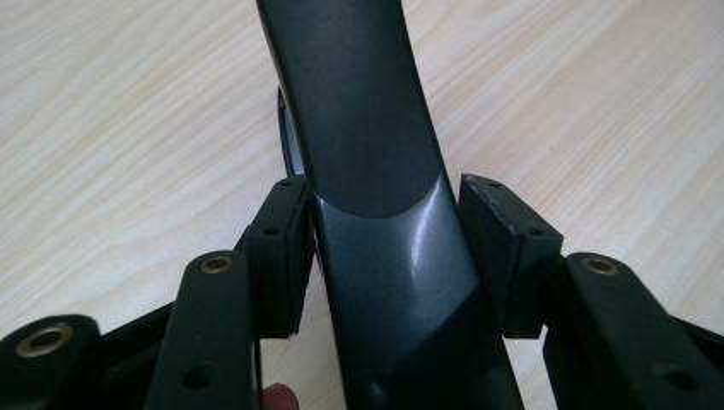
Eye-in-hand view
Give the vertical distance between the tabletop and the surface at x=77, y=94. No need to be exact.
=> Its height is 0 cm.
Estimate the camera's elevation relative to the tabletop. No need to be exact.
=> It's 16 cm up.
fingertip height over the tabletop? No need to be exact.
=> I'd estimate 6 cm.
